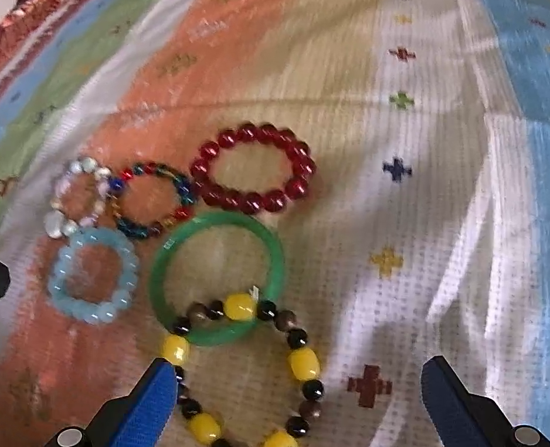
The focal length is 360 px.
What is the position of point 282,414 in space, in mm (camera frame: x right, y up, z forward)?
(2, -83, 142)

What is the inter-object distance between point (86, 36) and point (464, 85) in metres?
0.462

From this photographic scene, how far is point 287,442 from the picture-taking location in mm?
129

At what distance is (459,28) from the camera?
0.831 ft

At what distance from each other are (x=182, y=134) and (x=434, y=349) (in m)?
0.207

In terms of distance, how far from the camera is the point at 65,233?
0.217 meters

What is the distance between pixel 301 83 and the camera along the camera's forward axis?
0.791 feet

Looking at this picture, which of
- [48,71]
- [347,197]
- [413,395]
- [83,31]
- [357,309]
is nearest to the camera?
[413,395]

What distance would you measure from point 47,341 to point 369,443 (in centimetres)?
19.3

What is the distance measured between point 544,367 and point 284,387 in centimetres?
12.5

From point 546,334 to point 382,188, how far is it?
115 mm

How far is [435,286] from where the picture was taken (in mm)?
154

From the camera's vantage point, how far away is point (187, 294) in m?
0.183

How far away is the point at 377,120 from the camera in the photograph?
0.689 ft

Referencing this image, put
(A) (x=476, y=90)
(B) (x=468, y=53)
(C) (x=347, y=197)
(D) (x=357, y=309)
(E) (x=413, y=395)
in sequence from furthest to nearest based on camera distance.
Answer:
(B) (x=468, y=53) > (A) (x=476, y=90) > (C) (x=347, y=197) > (D) (x=357, y=309) > (E) (x=413, y=395)

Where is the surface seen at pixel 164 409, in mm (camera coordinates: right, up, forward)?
(-34, -53, 92)

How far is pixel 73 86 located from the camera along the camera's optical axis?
0.328 meters

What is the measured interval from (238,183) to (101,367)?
13.0 centimetres

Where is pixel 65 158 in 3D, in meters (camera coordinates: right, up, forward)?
(-0.176, 0.059, 0.263)

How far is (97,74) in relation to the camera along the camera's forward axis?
0.328m

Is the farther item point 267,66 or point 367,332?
point 267,66

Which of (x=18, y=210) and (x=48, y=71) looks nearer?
(x=18, y=210)
